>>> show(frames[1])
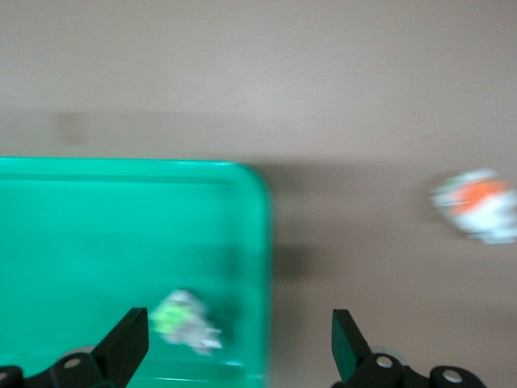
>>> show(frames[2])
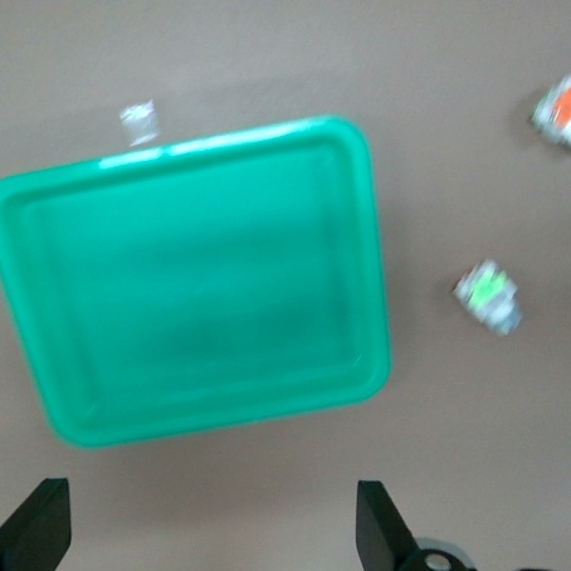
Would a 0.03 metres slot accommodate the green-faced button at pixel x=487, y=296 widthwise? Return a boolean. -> false
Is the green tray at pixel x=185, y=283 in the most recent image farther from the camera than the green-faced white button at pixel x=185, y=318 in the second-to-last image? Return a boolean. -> true
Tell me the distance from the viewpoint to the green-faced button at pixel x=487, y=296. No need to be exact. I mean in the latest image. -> 0.46 metres
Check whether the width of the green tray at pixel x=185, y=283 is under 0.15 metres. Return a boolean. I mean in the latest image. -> false
